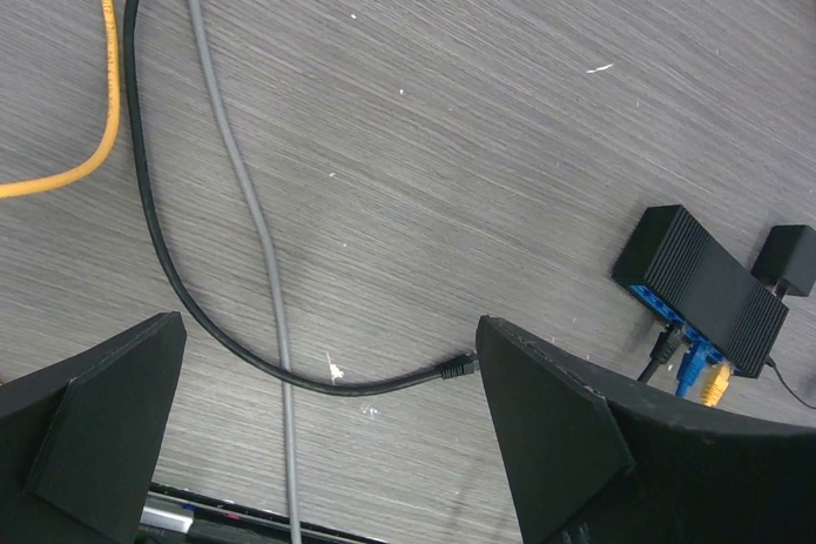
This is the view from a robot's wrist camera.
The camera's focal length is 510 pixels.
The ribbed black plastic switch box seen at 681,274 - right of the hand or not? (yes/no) yes
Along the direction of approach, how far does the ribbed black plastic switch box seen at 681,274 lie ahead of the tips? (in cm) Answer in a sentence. Ignoring sideways offset, the ribbed black plastic switch box seen at 681,274 is ahead of the fingertips along the gripper's pointing direction by 14.6 cm.
